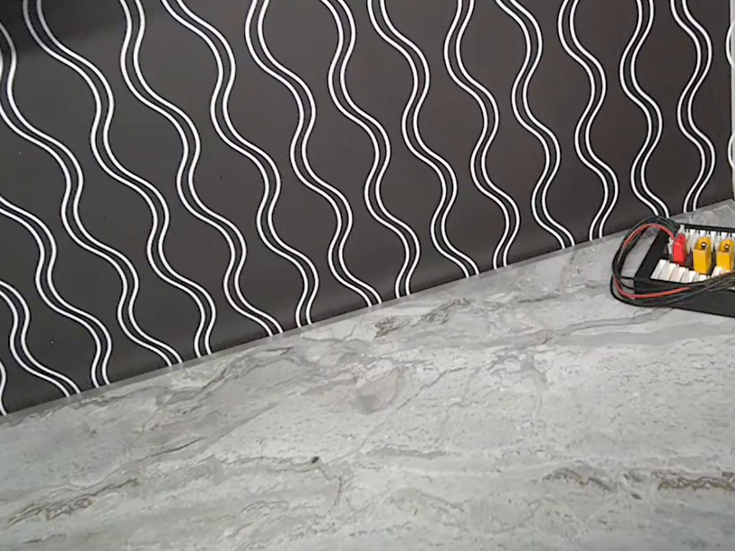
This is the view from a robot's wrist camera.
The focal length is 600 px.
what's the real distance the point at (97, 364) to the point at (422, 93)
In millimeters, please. Looks like 319 millimetres.
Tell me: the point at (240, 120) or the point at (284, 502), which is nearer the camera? That would be the point at (284, 502).
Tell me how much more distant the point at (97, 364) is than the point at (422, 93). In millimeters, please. 98 millimetres more distance.
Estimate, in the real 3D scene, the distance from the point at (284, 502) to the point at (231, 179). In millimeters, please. It's about 232 millimetres.
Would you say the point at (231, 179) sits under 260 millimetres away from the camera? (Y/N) N
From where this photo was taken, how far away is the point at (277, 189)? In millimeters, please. Approximately 469 millimetres.
